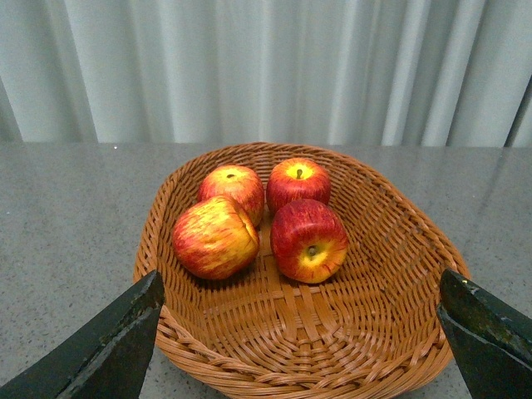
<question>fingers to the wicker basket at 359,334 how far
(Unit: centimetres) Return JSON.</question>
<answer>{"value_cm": 17.4}</answer>
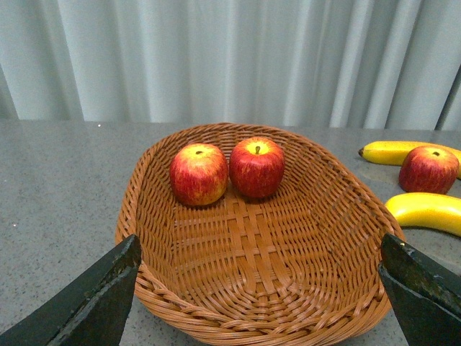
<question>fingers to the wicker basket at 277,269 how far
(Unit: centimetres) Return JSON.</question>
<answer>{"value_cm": 17.8}</answer>
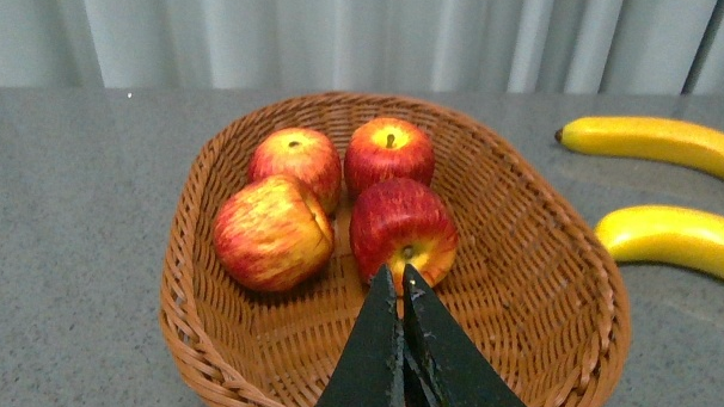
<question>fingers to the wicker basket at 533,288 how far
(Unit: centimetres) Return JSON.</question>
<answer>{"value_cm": 21.5}</answer>
